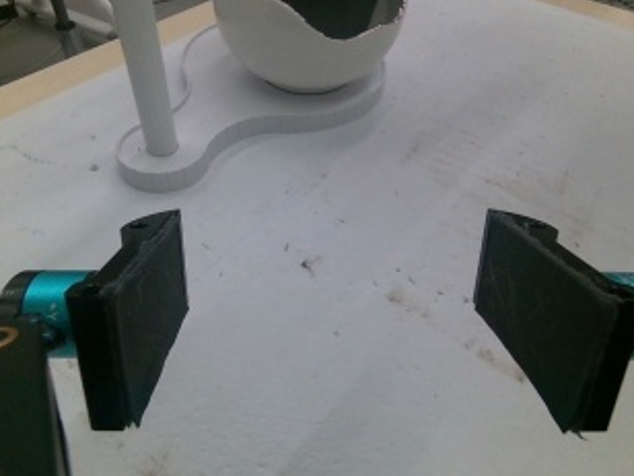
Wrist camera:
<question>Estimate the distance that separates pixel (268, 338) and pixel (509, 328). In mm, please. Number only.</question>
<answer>138</answer>
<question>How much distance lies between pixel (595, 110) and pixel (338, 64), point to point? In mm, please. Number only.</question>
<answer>238</answer>
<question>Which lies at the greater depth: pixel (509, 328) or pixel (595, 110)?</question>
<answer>pixel (595, 110)</answer>
